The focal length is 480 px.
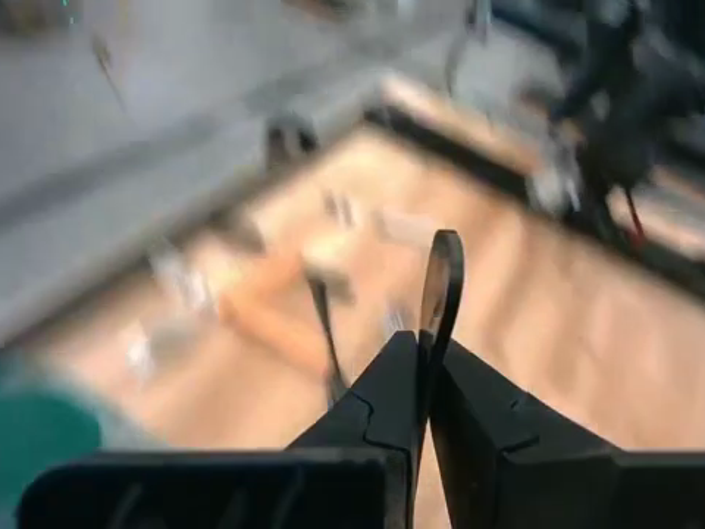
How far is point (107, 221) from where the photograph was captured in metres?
1.662

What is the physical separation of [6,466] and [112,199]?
1613mm

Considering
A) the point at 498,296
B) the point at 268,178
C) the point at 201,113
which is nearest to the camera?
the point at 498,296

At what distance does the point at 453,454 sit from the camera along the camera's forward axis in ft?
0.263

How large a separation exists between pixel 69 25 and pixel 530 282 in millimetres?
2830

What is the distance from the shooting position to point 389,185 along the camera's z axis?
66.8 cm

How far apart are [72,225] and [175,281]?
1.369m

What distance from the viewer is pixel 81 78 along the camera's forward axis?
221.3cm

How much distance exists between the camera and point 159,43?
101.47 inches

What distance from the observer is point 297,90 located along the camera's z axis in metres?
2.522

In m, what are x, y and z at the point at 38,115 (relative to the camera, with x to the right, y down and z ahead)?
(-1.258, -0.600, 1.974)

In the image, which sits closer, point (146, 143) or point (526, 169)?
point (526, 169)

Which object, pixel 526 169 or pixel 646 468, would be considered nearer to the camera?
pixel 646 468

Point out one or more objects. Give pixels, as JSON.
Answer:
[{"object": "thin dark utensil handle", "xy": [441, 287]}]

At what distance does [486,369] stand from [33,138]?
7.352 feet

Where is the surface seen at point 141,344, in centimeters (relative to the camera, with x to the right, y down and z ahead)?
(-18.7, 7.1, 43.3)

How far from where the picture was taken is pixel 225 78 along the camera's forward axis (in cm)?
247.3

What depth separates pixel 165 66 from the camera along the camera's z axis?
95.81 inches
